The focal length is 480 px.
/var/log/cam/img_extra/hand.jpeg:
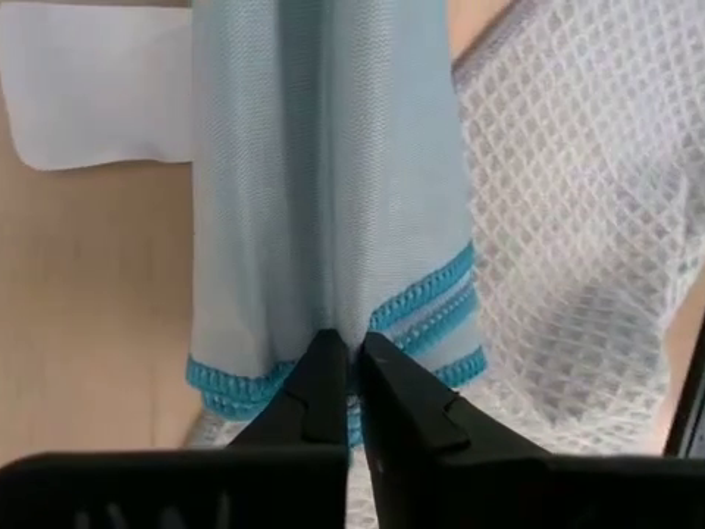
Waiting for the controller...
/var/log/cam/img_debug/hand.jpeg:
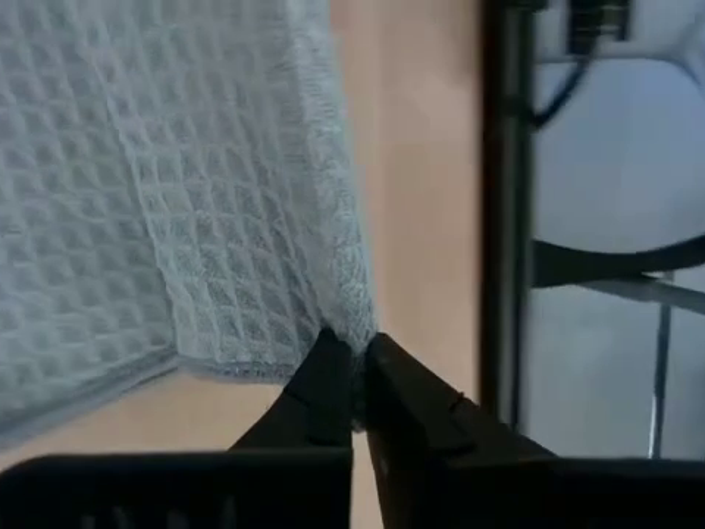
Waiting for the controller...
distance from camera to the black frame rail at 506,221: 0.210 metres.
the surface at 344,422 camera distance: 0.064 metres.
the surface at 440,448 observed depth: 0.057 metres.
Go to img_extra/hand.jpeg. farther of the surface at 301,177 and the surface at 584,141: The surface at 584,141.
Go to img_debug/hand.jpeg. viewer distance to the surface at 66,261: 0.126 metres.
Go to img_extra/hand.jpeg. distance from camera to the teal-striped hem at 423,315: 0.120 metres.
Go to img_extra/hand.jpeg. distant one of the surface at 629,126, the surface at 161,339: The surface at 629,126.
